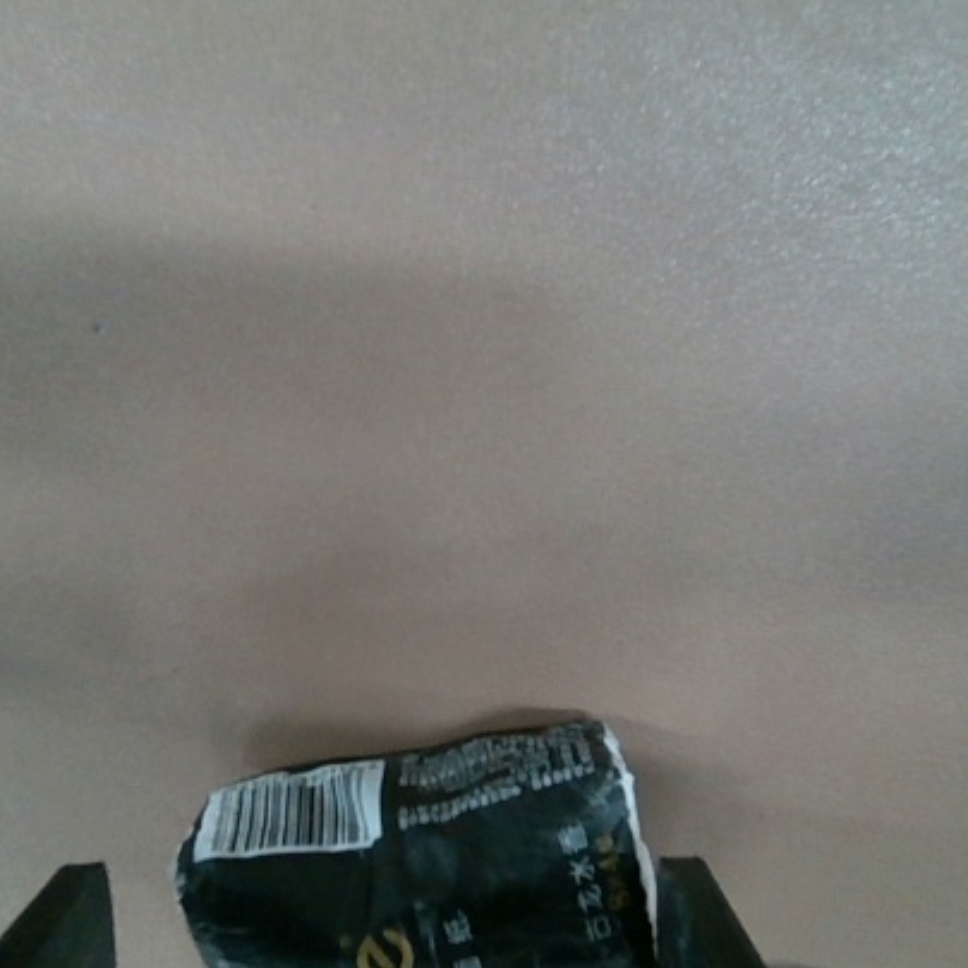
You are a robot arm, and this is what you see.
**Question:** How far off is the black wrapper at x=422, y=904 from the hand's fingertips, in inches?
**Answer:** 1.2 in

